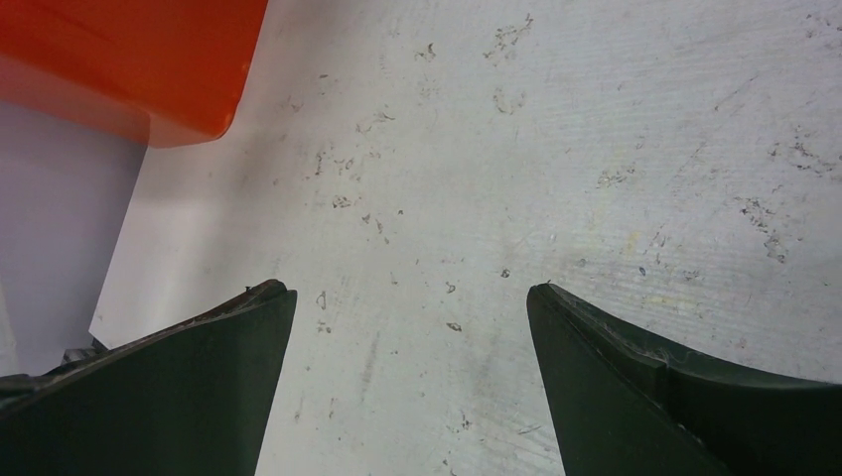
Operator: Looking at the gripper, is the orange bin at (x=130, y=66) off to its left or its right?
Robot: left
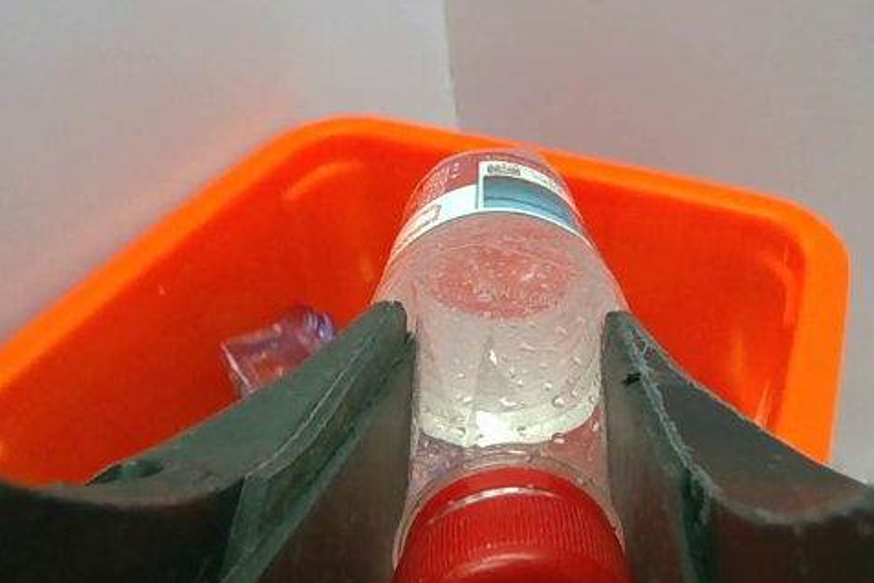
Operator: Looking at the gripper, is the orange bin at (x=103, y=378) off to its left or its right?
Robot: left
